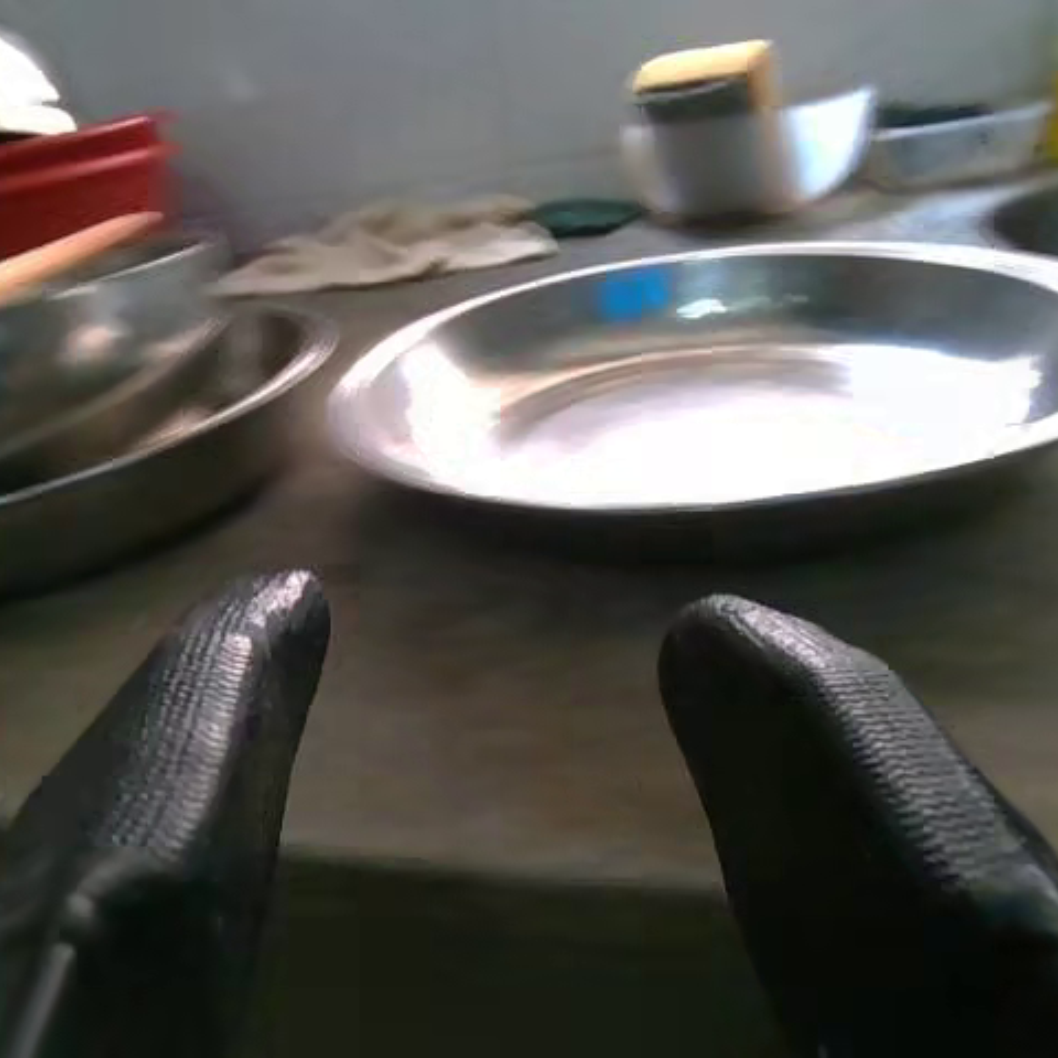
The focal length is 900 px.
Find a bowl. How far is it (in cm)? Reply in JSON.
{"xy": [761, 164], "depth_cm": 47.7}
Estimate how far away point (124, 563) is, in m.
0.231
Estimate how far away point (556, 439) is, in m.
0.250
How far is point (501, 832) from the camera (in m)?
0.129
